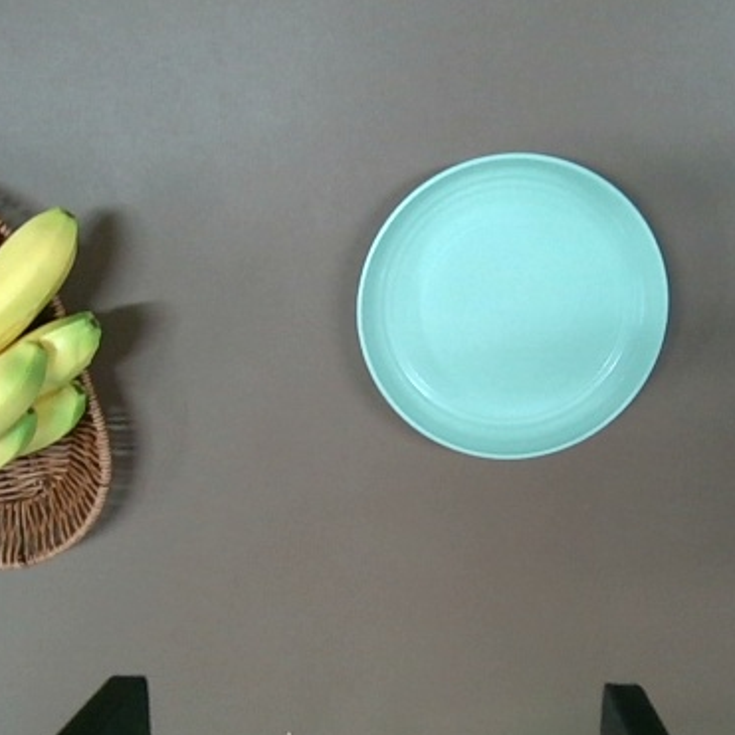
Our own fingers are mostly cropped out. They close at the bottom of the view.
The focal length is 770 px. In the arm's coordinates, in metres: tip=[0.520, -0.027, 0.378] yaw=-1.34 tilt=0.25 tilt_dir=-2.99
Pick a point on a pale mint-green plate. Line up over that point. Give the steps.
Pale mint-green plate: pixel (512, 300)
Going straight down, the gripper lands at: (419, 340)
Gap right in the picture ≈ 0.063 m
Gap up in the picture ≈ 0.026 m
Picture right, in the arm's axes = (cos(yaw), sin(yaw)) = (cos(-1.34), sin(-1.34)) = (0.229, -0.973)
Picture up, in the arm's axes = (-sin(yaw), cos(yaw)) = (0.973, 0.229)
Move = gap right × picture right + gap up × picture up = 0.063 × (0.229, -0.973) + 0.026 × (0.973, 0.229) = (0.040, -0.055) m
New position = tip + move = (0.520, -0.027) + (0.040, -0.055) = (0.560, -0.082) m
Length of the move = √(0.040² + (-0.055)²) = 0.068 m
Lined up before moving (within 0.02 m)? 0.068 ≥ 0.02, so no
